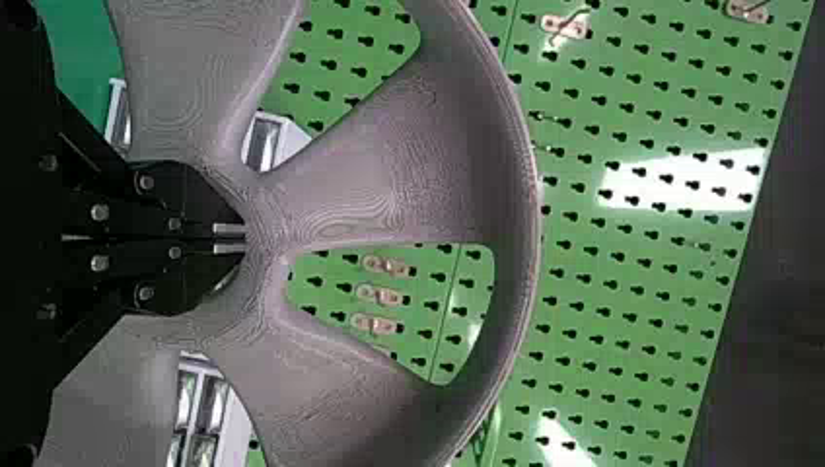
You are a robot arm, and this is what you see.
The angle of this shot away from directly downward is 5°.
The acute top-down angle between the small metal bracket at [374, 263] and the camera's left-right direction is 13°.
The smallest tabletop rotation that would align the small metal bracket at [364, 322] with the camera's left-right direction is 17°.
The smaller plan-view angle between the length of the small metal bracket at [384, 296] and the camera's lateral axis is 15°.
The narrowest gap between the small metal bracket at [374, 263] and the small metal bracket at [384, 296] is 2.1cm.
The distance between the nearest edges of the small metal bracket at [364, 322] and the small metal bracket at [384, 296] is 1.9cm.
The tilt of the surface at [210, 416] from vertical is 82°.
